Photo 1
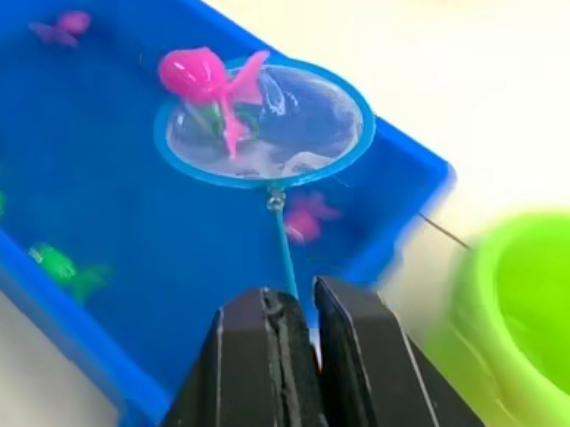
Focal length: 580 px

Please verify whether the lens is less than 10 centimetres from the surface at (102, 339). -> no
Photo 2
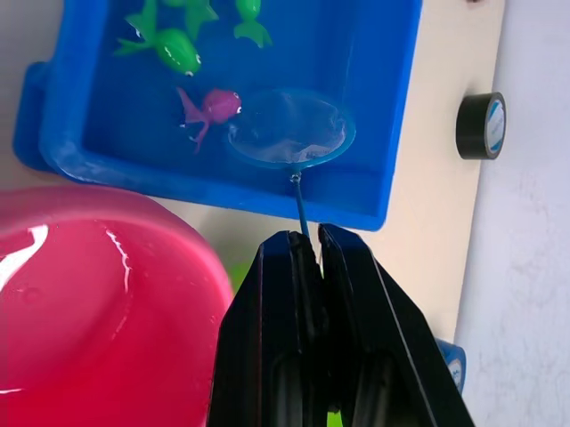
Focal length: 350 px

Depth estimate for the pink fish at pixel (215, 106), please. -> 18.5 centimetres
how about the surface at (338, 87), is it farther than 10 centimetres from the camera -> yes
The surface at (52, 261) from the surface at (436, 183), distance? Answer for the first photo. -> 19.3 centimetres
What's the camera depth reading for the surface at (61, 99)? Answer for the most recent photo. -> 10.5 centimetres
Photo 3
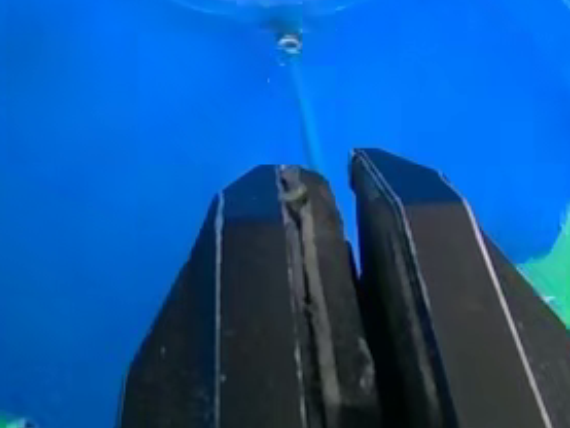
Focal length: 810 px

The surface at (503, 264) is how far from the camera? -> 7.1 centimetres
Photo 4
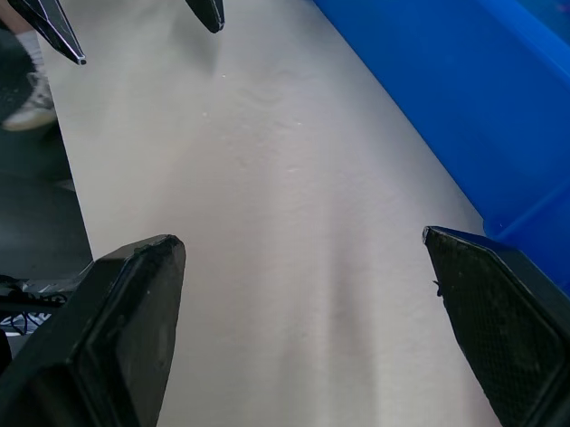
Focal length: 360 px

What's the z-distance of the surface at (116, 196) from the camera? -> 18.6 centimetres
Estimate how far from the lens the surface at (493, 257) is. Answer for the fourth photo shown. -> 6.7 centimetres
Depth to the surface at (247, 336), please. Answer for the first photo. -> 7.0 centimetres
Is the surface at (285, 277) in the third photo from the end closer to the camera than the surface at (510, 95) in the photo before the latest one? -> yes
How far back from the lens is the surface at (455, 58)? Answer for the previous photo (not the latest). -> 16.0 centimetres
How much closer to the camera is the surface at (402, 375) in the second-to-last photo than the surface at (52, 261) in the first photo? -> 21.6 centimetres
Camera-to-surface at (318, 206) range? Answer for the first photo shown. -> 32.2 centimetres
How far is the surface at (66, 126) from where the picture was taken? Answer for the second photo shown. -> 10.7 centimetres
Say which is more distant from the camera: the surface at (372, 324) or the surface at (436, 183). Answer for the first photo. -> the surface at (436, 183)
